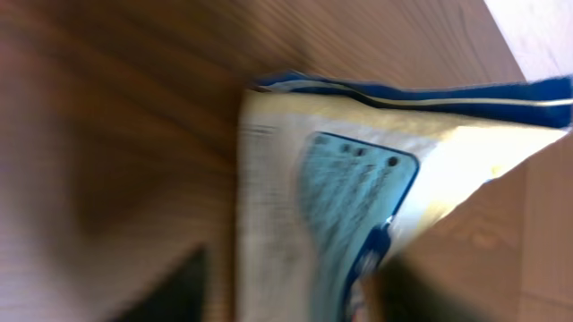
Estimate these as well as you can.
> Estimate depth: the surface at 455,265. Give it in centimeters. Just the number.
34.5
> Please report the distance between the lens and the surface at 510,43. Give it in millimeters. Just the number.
490
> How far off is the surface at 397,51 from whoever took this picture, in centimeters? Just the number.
26.9
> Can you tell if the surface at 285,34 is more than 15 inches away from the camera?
No.
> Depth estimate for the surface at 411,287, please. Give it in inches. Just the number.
2.5
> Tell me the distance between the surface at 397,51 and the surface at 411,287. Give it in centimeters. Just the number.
25.5
